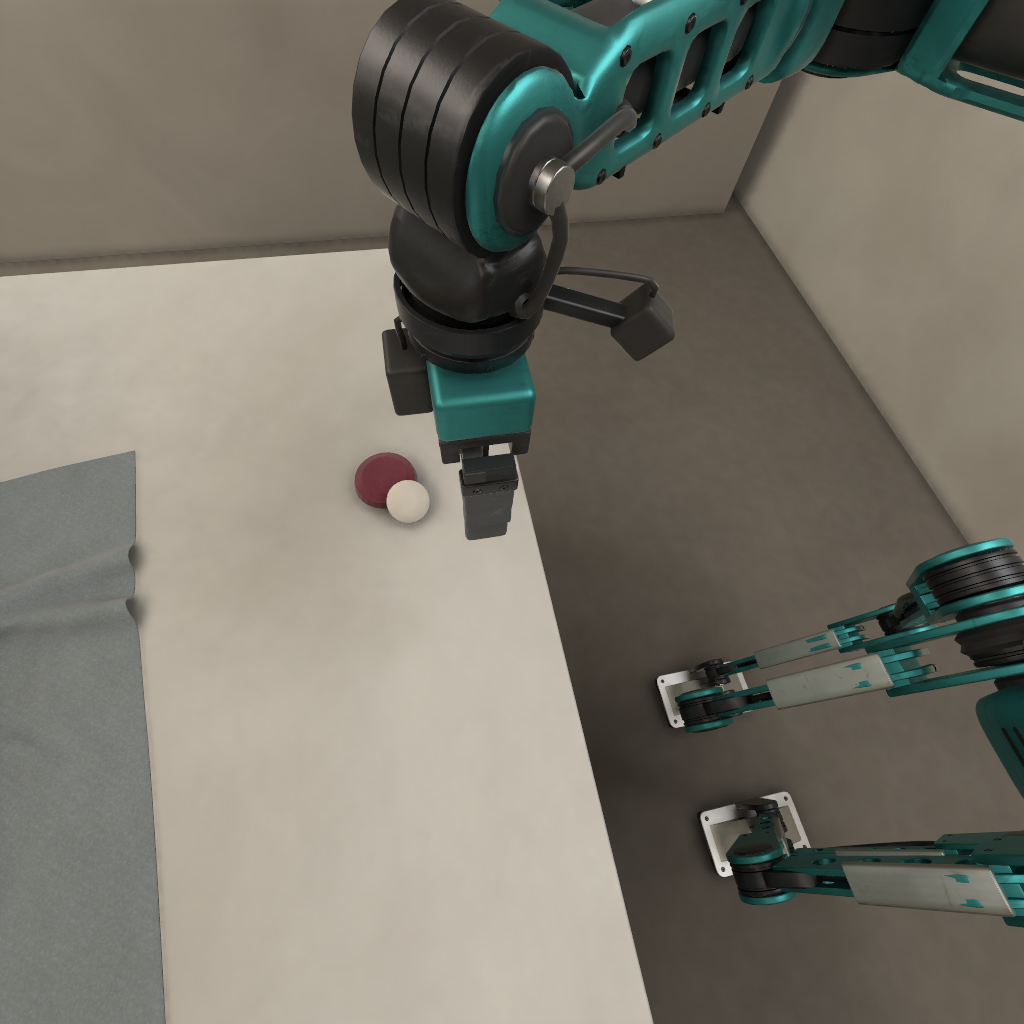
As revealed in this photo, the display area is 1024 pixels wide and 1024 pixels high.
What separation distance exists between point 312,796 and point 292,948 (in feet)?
0.30

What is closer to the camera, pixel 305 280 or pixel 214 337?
pixel 214 337

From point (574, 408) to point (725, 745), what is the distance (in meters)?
0.99

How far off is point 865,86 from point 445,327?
2.06m

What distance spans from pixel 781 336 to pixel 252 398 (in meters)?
1.78

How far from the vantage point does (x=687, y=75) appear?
214 millimetres

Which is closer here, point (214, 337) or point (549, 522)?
point (214, 337)

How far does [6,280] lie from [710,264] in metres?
2.01

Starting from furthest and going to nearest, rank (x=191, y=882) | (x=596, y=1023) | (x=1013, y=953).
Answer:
(x=1013, y=953)
(x=191, y=882)
(x=596, y=1023)

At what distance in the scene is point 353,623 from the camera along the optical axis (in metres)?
0.44

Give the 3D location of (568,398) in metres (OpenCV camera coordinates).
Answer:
(0.178, -0.358, 1.541)

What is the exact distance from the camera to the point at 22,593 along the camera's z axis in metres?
0.42

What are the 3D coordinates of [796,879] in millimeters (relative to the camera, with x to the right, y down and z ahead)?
(345, 445, 593)

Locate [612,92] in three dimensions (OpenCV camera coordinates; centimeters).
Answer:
(3.5, -14.8, 17.2)

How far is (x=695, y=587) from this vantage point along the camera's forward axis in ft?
4.18

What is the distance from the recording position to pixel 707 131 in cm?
174.8

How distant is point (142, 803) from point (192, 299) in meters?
0.56

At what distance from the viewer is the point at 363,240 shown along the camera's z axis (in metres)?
1.84

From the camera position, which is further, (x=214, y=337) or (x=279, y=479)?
(x=214, y=337)

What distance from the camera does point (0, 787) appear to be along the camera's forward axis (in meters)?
0.37

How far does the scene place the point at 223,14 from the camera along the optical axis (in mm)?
1260

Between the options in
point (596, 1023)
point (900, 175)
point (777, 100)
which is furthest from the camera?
point (777, 100)

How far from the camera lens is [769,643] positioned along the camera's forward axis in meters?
1.22
